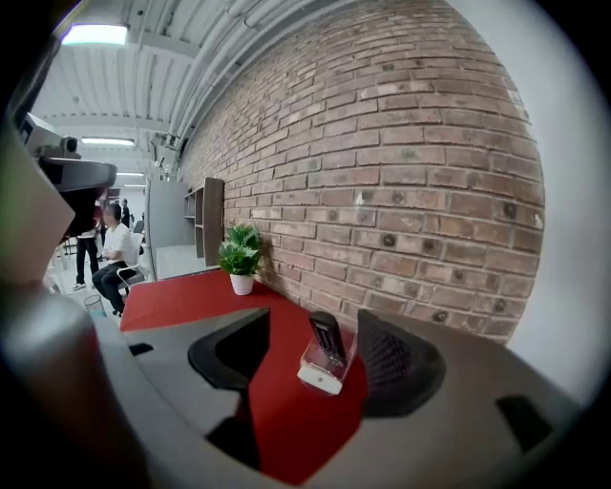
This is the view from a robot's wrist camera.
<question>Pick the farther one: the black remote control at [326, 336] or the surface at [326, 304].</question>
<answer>The surface at [326, 304] is further.</answer>
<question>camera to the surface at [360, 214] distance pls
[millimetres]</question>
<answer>394mm.</answer>
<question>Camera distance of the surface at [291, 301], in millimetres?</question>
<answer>It's 580mm away.</answer>
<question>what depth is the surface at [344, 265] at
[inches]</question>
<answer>I'd say 17.3in.</answer>
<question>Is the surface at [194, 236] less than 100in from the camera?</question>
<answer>yes</answer>
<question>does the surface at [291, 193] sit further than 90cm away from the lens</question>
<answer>no</answer>
